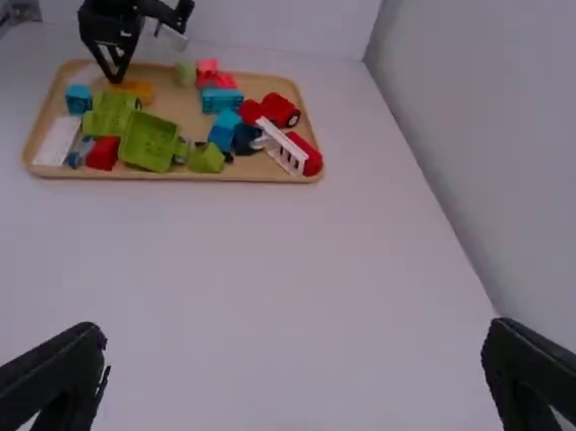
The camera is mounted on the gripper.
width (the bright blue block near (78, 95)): 1.3 inches.
